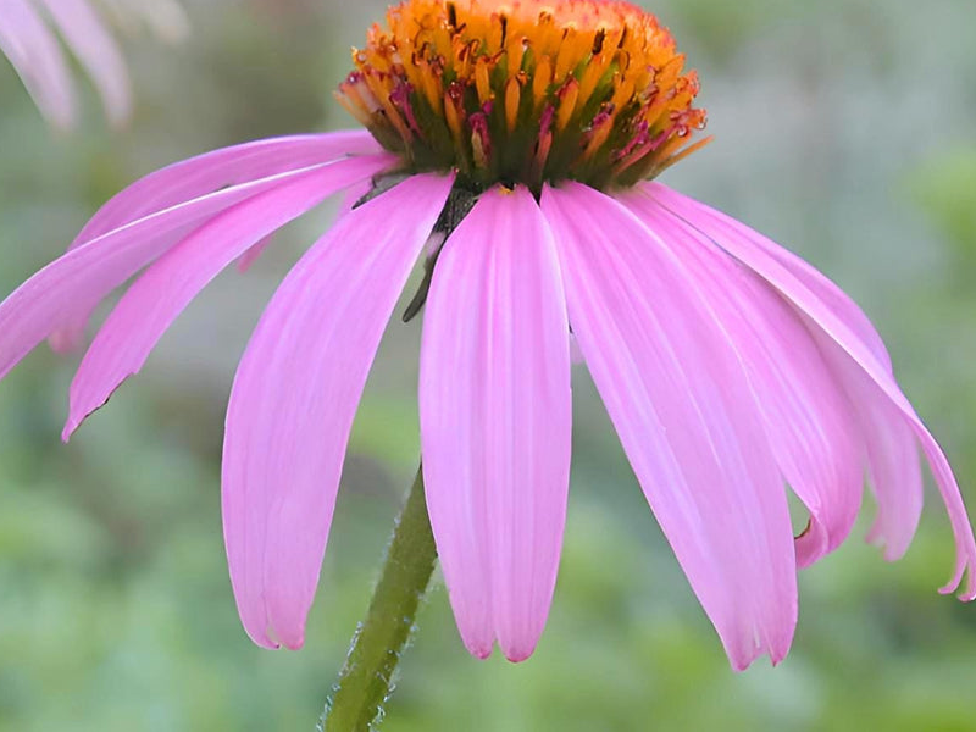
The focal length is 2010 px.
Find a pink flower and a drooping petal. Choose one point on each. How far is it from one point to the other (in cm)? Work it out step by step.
Pink flower: at (500, 322), depth: about 16.5 cm
Drooping petal: at (681, 419), depth: about 16.1 cm
Gap across the image: about 1.6 cm
Depth gap = 16.5 - 16.1 = 0.4 cm
Straight-line distance = sqrt(gap across the image^2 + depth gap^2) = sqrt(1.6^2 + 0.4^2) = 1.6 cm
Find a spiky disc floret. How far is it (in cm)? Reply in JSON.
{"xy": [523, 87], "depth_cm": 19.5}
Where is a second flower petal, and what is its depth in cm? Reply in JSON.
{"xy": [497, 421], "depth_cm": 15.7}
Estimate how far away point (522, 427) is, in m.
0.157
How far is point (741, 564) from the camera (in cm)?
15.6
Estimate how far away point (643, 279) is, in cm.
17.4
